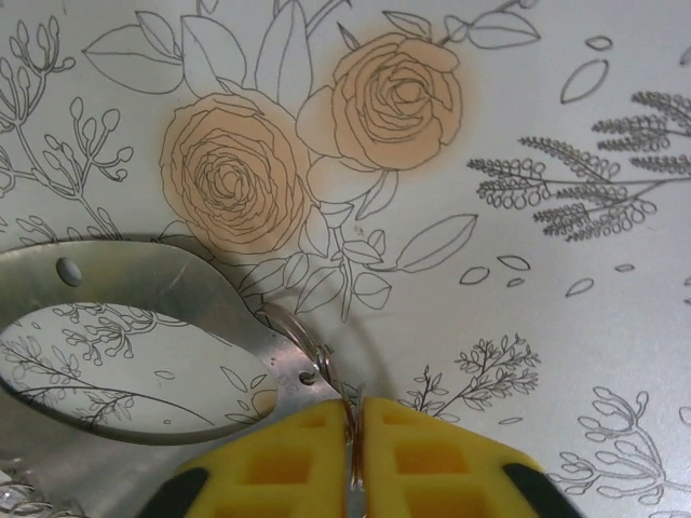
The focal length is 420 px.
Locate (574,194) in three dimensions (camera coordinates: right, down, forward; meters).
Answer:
(0.044, -0.012, 0.081)

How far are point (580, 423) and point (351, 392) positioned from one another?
5.6 cm

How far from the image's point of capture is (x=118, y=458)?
0.15 metres

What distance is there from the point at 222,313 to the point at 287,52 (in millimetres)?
66

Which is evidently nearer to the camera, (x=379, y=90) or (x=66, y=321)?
(x=379, y=90)

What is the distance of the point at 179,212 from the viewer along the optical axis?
10.6cm

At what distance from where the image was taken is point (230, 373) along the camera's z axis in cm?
12.2

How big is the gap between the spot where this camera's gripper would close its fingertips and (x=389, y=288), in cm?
3.0

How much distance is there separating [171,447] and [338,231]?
0.326 feet

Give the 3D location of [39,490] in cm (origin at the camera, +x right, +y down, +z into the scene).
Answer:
(-12.2, 9.1, 16.4)

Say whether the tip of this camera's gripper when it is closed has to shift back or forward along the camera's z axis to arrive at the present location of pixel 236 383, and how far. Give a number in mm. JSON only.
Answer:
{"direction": "forward", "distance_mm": 30}

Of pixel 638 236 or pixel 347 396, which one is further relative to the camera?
pixel 347 396

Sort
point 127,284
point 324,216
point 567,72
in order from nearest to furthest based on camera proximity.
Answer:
1. point 567,72
2. point 324,216
3. point 127,284

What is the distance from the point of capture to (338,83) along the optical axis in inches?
3.34

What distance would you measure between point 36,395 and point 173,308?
0.08 meters

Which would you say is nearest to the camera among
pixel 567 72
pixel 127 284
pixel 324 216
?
pixel 567 72

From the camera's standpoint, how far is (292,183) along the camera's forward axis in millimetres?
95

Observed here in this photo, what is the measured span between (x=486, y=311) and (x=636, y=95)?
5.0cm

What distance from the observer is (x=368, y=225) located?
0.09 m

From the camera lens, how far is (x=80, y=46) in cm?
9.6

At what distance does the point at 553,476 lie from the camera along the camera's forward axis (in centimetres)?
10.7

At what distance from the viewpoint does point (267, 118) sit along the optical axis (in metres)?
0.09

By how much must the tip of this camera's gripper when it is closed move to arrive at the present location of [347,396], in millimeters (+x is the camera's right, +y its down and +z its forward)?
(-2, 2, 20)

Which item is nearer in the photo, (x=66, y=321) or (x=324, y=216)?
(x=324, y=216)

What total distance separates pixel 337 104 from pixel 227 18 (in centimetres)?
2.8

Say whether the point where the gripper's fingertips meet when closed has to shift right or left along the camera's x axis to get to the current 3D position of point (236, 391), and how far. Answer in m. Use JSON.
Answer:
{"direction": "left", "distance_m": 0.034}

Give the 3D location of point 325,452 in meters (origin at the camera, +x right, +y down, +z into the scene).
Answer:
(-0.004, 0.032, 0.068)
